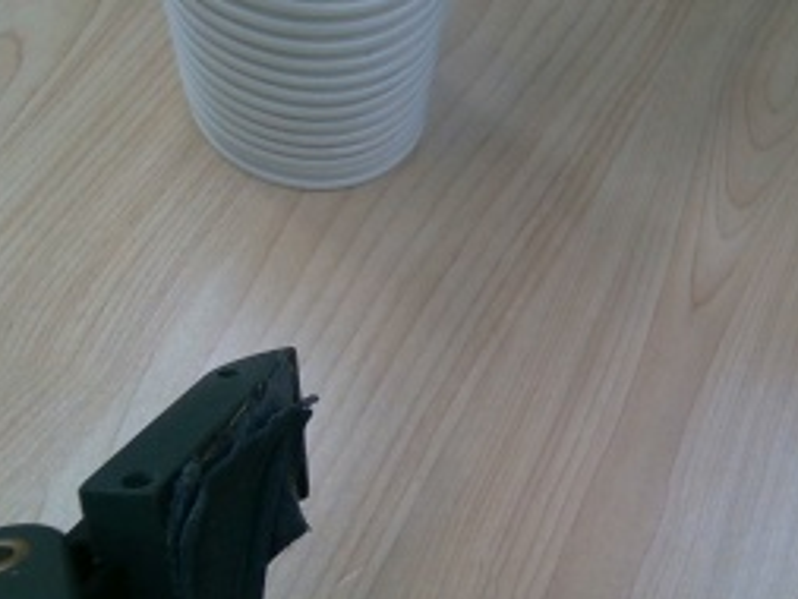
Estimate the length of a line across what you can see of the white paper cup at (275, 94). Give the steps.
Real size ≈ 6.6 cm
Endpoints: (187, 94), (427, 94)
Apparent size = 427 − 187 = 240 px
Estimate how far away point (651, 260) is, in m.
0.222
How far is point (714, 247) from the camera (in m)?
0.229
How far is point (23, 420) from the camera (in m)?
0.166
